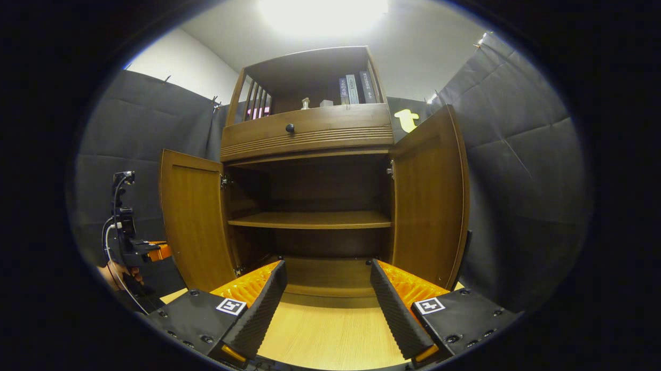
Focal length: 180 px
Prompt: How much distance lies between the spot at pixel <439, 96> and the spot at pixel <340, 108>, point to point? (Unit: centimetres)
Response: Close to 116.2 cm.

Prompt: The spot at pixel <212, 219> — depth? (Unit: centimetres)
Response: Roughly 43.5 cm.

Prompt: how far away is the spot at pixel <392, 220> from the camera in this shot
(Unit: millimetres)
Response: It's about 454 mm away.

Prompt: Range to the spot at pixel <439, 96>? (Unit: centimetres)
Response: 101.3 cm from the camera.

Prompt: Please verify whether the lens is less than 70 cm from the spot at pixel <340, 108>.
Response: yes

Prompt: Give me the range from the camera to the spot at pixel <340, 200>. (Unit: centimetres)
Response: It's roughly 81.5 cm from the lens.

